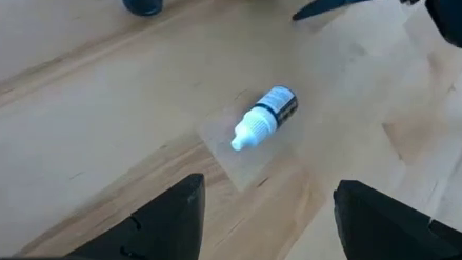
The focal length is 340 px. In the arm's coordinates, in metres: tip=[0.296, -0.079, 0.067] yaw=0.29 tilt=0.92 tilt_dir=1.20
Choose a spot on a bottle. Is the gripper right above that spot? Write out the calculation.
Bottle: at (274, 110)
Where the gripper would land: (172, 208)
Gap right in the picture ~ 0.048 m
Gap up in the picture ~ 0.056 m
Picture right, in the arm's axes = (cos(yaw), sin(yaw)) = (cos(0.29), sin(0.29)) = (0.958, 0.286)
Picture up, in the arm's axes = (-sin(yaw), cos(yaw)) = (-0.286, 0.958)
Move = gap right * picture right + gap up * picture up = 0.048 * (0.958, 0.286) + 0.056 * (-0.286, 0.958) = (0.030, 0.067) m
New position = tip + move = (0.296, -0.079) + (0.030, 0.067) = (0.326, -0.012) m
Distance to move = sqrt(0.030**2 + 0.067**2) = 0.073 m
Lined up (within 0.02 m)? 0.073 >= 0.02, so no
